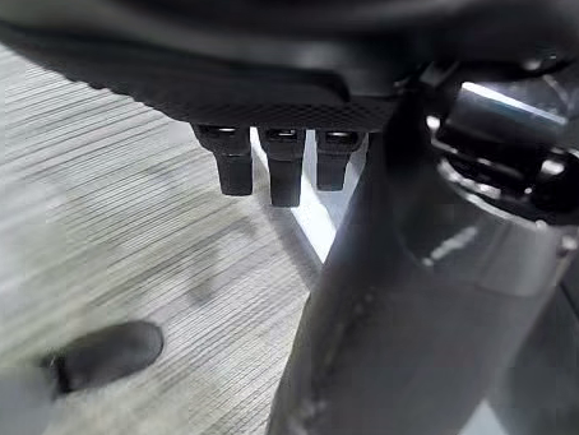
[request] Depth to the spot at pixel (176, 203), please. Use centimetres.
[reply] ~61.1 cm.
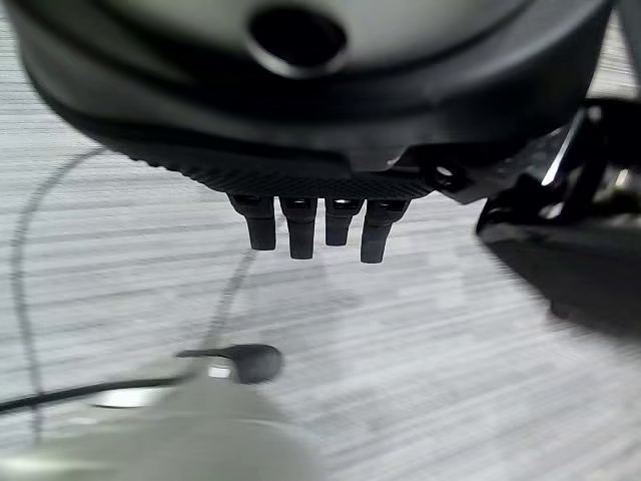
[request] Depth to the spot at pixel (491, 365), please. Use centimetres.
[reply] ~74.3 cm.
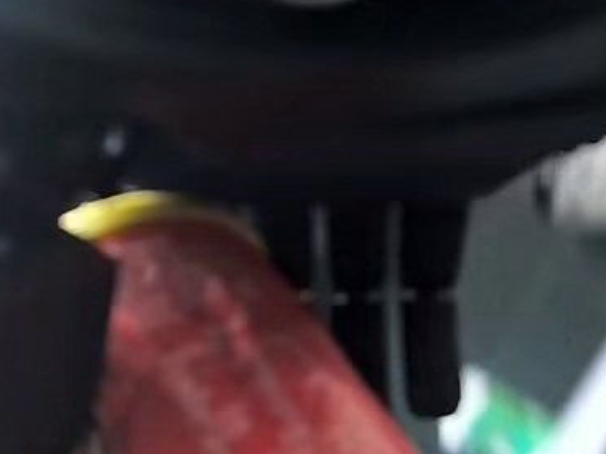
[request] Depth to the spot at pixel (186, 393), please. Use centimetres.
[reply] ~9.0 cm.
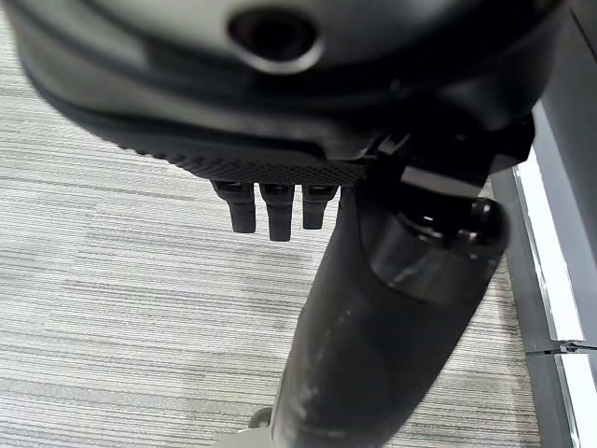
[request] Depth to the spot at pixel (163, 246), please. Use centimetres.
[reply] ~60.8 cm.
